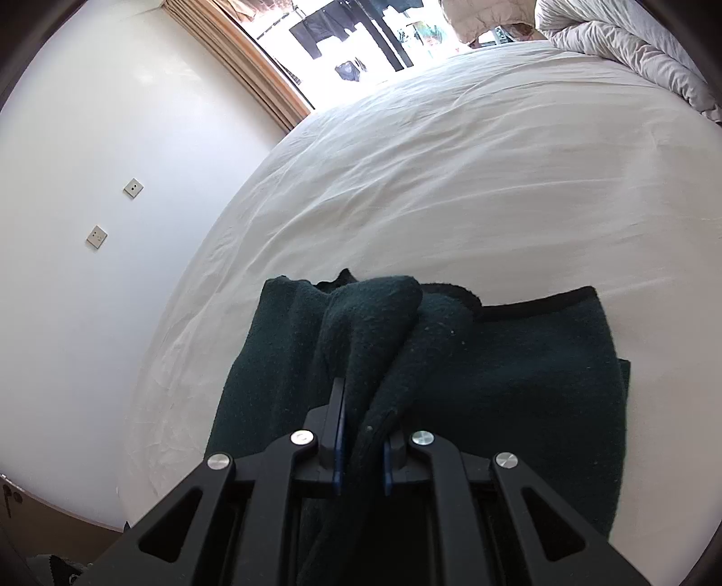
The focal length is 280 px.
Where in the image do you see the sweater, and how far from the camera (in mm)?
[519,383], 131 mm

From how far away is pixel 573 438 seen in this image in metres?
0.104

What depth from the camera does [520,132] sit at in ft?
0.847

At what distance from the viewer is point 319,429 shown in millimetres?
84

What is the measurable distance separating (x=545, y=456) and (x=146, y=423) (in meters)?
0.555

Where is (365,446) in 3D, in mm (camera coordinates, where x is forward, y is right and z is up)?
(85, 1, -45)

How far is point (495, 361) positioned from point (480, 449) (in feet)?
0.172

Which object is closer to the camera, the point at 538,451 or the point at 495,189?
the point at 538,451

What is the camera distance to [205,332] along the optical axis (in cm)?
37.8

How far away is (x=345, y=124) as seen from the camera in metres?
0.623

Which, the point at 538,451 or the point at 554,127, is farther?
the point at 554,127

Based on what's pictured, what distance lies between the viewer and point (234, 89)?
151.1cm

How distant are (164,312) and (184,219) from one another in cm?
106.0

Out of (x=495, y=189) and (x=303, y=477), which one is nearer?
(x=303, y=477)

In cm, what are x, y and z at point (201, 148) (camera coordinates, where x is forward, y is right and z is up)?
(136.6, -106.9, 107.8)

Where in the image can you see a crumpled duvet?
(632, 50)

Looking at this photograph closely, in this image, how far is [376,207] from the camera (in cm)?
31.3

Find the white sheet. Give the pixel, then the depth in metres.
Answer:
(451,180), 0.270 metres

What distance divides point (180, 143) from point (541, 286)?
1965 millimetres

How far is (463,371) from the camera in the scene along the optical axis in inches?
6.25
